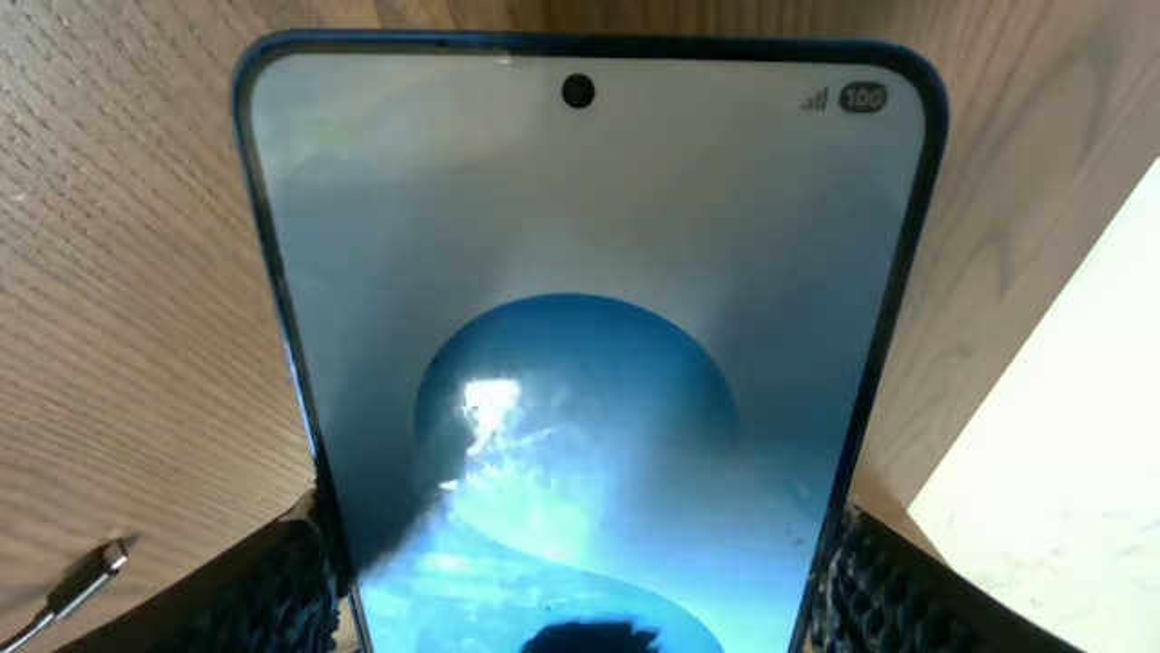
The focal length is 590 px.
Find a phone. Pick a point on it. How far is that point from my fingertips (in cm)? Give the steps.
Where the fingertips would meet: at (578, 536), depth ≈ 9.5 cm
Phone: at (589, 224), depth ≈ 6.6 cm
Ahead = object depth - fingertip depth = 6.6 - 9.5 = -2.9 cm
Right of the fingertips ≈ 0.2 cm
Down from the fingertips ≈ -4.5 cm
Total distance = √(ahead² + right² + down²) = √((-2.9)² + 0.2² + (-4.5)²) = 5.4 cm
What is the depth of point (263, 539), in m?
0.077
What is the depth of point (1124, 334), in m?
0.385
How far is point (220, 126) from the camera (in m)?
0.126
